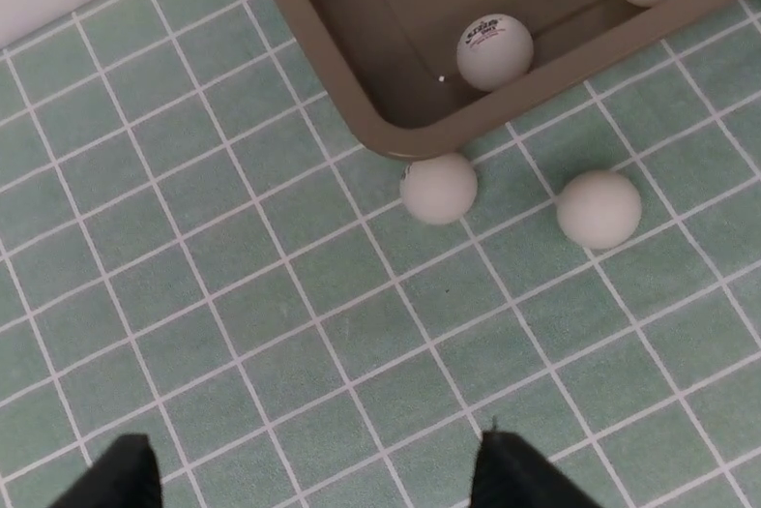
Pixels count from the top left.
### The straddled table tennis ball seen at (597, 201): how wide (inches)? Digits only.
1.6

